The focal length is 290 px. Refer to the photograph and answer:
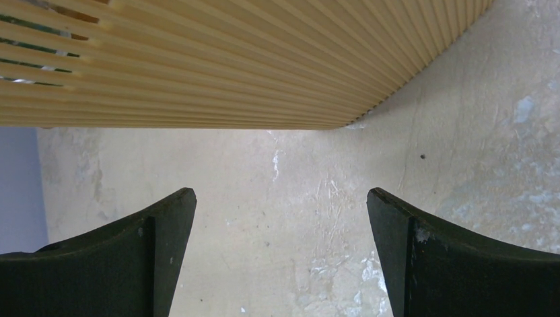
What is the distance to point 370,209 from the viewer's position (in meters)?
0.146

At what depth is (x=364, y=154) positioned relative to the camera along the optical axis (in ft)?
0.749

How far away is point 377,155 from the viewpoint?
22.2cm

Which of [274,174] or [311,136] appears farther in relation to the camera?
[274,174]

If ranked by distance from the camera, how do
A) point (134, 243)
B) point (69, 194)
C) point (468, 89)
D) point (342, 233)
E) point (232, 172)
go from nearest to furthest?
point (134, 243), point (468, 89), point (342, 233), point (232, 172), point (69, 194)

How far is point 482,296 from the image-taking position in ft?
0.208

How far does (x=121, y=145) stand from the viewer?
1.491 ft

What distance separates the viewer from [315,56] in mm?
119

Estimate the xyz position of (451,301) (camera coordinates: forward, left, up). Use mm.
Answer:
(75, -46, -38)

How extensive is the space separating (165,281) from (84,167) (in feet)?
1.739

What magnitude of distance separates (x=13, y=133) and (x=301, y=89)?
2.819ft

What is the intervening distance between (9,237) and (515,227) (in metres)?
0.881

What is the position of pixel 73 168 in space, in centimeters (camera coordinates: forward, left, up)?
(56.7, 40.4, -2.0)

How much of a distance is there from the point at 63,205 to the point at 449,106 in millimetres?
707

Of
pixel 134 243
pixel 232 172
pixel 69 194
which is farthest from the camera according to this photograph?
pixel 69 194

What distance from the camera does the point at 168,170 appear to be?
38.1 centimetres

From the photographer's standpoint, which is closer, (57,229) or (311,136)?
(311,136)

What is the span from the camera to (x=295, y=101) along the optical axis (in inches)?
5.79

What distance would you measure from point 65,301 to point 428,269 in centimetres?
9.5

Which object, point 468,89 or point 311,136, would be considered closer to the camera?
point 468,89

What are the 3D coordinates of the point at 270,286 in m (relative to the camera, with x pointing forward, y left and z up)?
(0.283, 0.009, -0.126)

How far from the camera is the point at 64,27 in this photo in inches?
2.66

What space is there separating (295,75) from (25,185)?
83.1 cm
